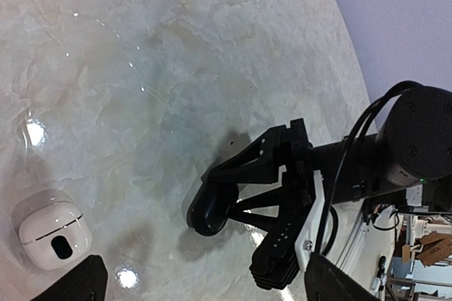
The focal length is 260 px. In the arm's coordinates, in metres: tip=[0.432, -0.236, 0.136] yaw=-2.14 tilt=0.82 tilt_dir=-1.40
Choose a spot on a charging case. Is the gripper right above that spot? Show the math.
Charging case: pixel (55, 236)
Spot straight below the gripper: (103, 212)
Offset right in the picture ~ -0.044 m
Offset up in the picture ~ -0.011 m
Picture right, in the arm's axes = (cos(yaw), sin(yaw)) = (cos(-2.14), sin(-2.14)) = (-0.539, -0.842)
Picture up, in the arm's axes = (-sin(yaw), cos(yaw)) = (0.842, -0.539)
Move = offset right * picture right + offset up * picture up = -0.044 * (-0.539, -0.842) + (-0.011) * (0.842, -0.539) = (0.014, 0.043) m
Goal = tip + move = (0.432, -0.236) + (0.014, 0.043) = (0.446, -0.193) m
Distance to move = sqrt(0.014**2 + 0.043**2) = 0.045 m
Lined up (within 0.02 m)? 0.045 >= 0.02, so no
